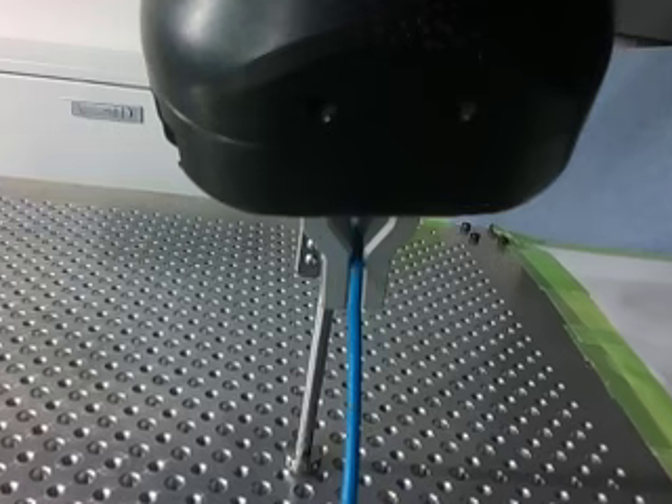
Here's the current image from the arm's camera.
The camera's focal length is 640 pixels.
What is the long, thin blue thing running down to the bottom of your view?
A blue cable

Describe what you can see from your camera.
A black gripper housing with grey jaws is positioned at a blue cable above a perforated metal table, with a thin metal post beside it, green tape on the right and a white panel at the back.

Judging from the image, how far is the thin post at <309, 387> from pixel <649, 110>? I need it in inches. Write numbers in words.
Thirty-six inches.

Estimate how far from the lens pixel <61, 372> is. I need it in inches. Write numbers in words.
Fourteen inches.

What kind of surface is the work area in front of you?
It is a grey metal table covered in a regular grid of holes.

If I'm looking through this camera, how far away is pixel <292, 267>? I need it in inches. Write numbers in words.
Twenty-one inches.

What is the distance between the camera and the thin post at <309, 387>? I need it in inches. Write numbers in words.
Twelve inches.

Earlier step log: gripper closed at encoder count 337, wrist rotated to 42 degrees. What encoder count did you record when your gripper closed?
The gripper closed at encoder count 337.

